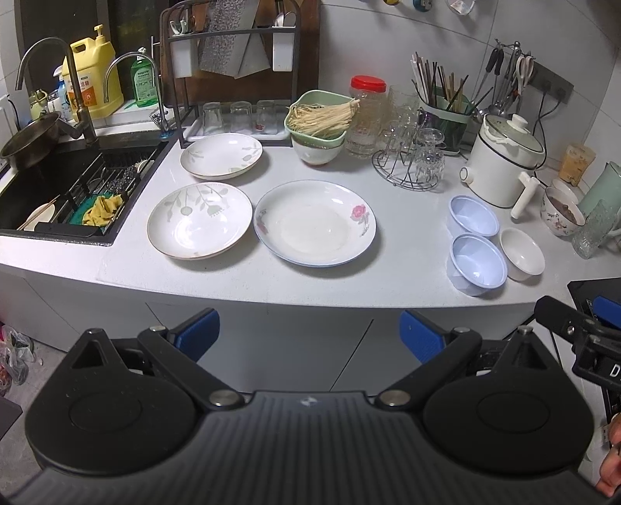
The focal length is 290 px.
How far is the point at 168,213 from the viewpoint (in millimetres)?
485

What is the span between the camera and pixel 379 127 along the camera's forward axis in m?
0.631

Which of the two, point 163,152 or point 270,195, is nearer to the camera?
point 270,195

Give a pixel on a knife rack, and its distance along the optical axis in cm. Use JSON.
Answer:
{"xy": [233, 74], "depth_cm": 54.9}

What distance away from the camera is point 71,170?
2.309 feet

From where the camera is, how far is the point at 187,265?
435 mm

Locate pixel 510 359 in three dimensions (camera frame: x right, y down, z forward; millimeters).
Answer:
(64, 36, 71)

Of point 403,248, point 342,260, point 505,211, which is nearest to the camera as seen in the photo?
point 342,260

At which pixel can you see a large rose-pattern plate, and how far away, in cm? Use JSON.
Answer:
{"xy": [315, 222], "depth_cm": 51.0}

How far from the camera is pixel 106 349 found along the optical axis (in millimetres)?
71

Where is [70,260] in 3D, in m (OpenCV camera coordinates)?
(-0.456, 0.031, 0.411)

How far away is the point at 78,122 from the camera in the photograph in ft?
2.004

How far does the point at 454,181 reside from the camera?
66.0 cm

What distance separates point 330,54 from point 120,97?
730mm

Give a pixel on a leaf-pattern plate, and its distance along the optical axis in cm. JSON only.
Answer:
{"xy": [200, 220], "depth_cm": 49.7}

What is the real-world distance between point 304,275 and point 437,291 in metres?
0.219

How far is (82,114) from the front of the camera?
0.608 m

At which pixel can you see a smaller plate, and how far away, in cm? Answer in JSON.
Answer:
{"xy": [221, 155], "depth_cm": 64.2}

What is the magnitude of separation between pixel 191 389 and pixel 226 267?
39.0 centimetres

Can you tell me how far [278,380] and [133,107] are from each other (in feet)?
3.183

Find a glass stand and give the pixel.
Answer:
[411, 163]

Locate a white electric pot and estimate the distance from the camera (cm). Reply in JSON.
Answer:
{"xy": [505, 163], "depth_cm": 52.7}

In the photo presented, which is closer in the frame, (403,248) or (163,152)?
(403,248)
